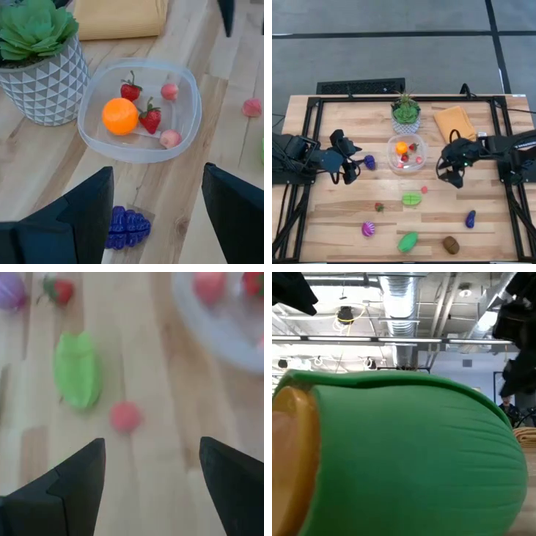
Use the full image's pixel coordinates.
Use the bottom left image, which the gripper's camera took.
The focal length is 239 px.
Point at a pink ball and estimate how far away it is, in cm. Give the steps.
Location: (125, 416)
Edges: (113, 428), (135, 405)
Size in pixels = sqrt((135 - 113)**2 + (428 - 405)**2) = 32 px
True size ~ 2.8 cm
Distance from the camera = focal length * true size / size in pixels = 239 * 2.8 / 32 = 20.9 cm
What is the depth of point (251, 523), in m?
0.069
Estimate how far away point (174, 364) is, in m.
0.226
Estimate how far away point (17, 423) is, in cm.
28.1
